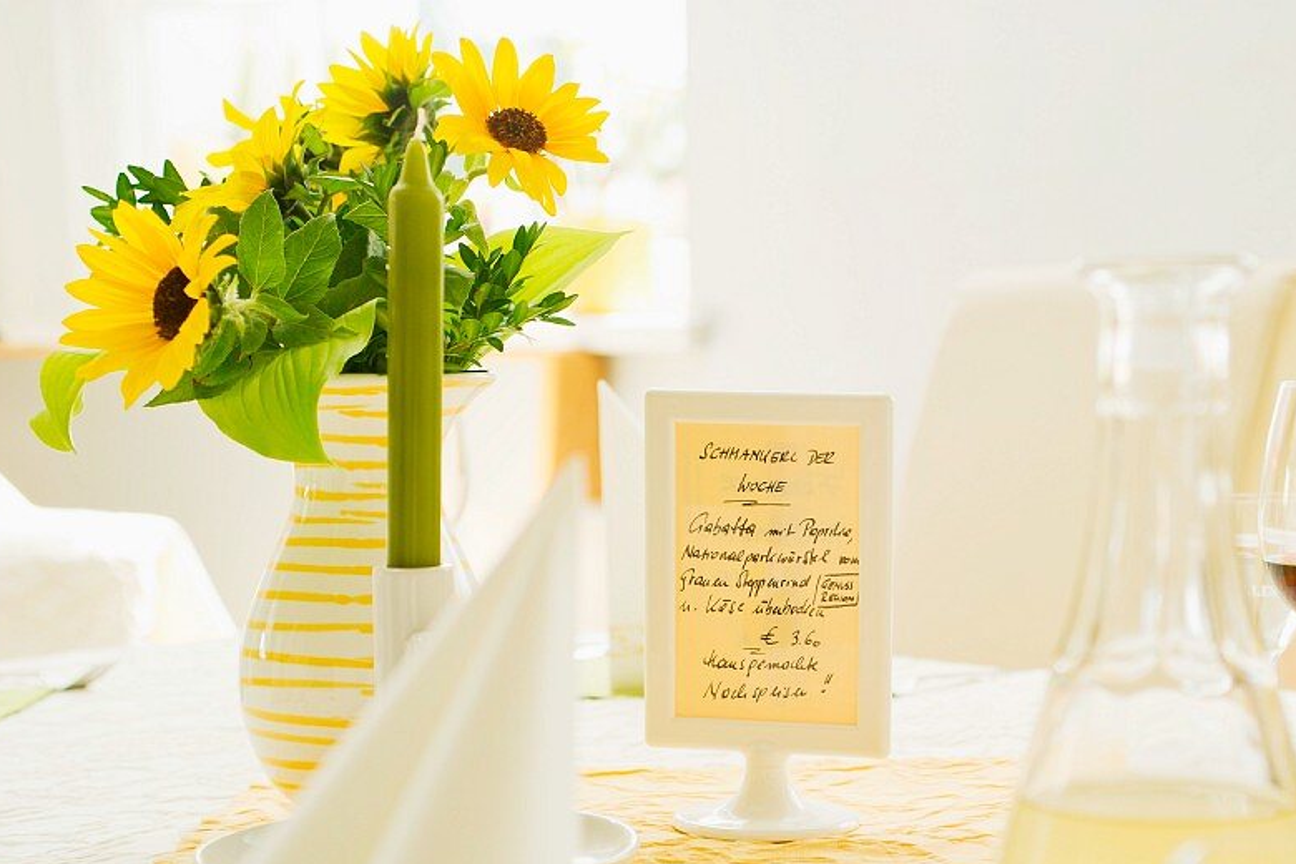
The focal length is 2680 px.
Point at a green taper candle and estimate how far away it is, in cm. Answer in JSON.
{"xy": [414, 363], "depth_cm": 109.6}
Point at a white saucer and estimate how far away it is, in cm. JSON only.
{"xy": [587, 859], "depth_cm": 121.5}
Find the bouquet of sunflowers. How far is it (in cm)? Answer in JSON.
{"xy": [324, 243], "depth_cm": 120.7}
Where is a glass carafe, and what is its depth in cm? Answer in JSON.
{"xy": [1138, 725], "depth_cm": 94.7}
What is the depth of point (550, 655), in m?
0.85
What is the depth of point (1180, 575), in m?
0.94
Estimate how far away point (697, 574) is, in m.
1.31
